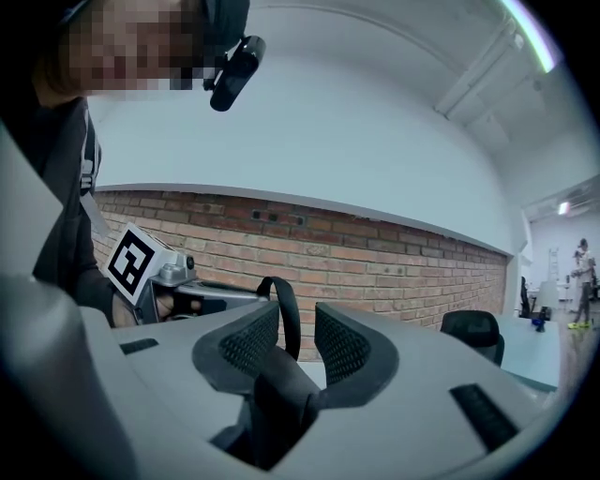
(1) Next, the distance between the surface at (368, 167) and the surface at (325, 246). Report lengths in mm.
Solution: 386 millimetres
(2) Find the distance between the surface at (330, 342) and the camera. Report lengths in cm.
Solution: 8.4 centimetres
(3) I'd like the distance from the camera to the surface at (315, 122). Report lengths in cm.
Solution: 54.7 centimetres
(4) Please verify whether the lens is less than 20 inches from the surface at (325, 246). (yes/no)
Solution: no
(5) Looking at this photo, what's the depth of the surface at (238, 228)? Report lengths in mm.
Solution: 587 millimetres
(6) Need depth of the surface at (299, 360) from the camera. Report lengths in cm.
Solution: 51.0 centimetres
